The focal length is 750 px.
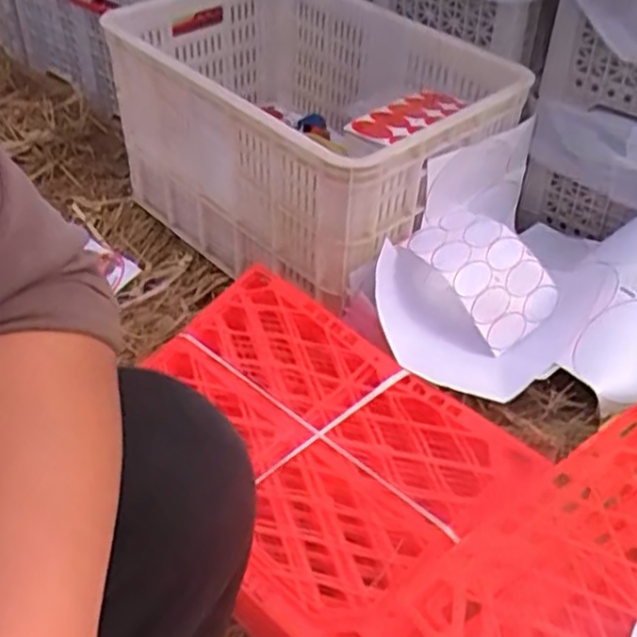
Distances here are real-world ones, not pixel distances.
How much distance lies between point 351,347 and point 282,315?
90mm

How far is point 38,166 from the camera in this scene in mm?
1474

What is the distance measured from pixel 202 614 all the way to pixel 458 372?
52.4cm

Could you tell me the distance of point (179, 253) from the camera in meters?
1.066

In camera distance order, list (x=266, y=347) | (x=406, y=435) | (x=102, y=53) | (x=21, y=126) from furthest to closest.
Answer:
(x=21, y=126) → (x=102, y=53) → (x=266, y=347) → (x=406, y=435)

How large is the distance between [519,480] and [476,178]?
458 mm

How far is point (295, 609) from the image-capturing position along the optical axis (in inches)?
24.60

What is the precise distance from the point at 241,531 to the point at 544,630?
283mm

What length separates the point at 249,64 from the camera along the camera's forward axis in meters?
1.142

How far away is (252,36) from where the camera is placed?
112.6 centimetres

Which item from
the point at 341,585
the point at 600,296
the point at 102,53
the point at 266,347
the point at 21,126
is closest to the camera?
the point at 341,585

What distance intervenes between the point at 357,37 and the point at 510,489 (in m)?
0.647

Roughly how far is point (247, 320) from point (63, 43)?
31.86 inches

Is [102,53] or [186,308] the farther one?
[102,53]

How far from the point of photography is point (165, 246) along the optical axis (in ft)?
3.681

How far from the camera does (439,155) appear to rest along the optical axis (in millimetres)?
848

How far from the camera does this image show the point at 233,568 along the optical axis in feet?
1.485

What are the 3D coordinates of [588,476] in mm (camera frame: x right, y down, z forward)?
(229, 134, 641)

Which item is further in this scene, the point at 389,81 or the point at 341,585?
the point at 389,81

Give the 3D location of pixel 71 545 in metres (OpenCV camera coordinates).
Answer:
(-0.097, 0.089, 0.296)

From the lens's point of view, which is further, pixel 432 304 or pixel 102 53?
pixel 102 53

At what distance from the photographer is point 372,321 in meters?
0.863

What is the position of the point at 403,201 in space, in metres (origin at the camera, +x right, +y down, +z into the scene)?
(0.098, -0.135, 0.864)
